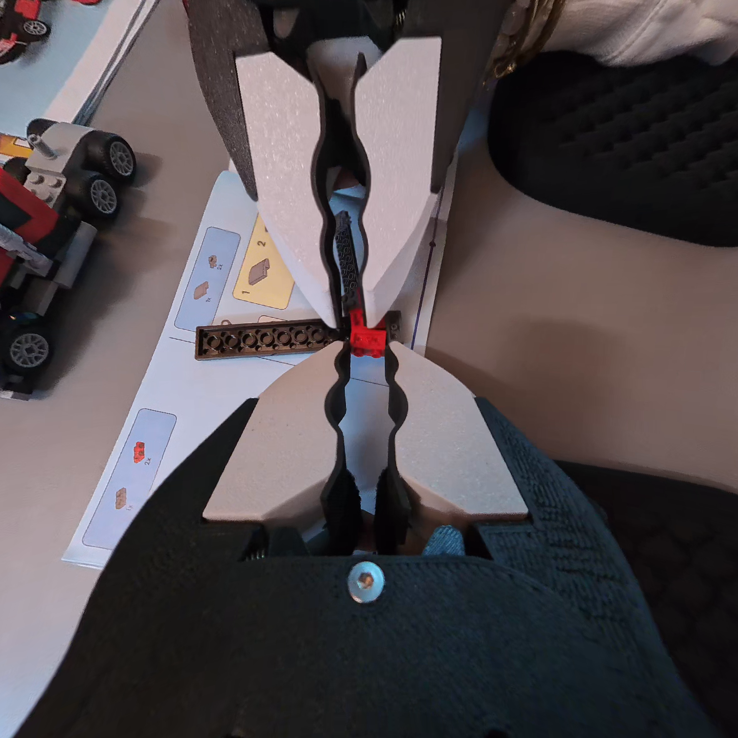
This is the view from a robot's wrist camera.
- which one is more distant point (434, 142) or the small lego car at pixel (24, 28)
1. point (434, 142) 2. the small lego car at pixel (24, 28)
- 2.
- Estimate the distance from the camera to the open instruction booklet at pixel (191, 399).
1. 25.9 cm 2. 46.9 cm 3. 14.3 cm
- 3.
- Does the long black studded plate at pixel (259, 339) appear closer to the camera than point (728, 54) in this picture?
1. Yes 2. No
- 1.
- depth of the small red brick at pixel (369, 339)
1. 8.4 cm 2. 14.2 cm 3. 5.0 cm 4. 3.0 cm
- 2.
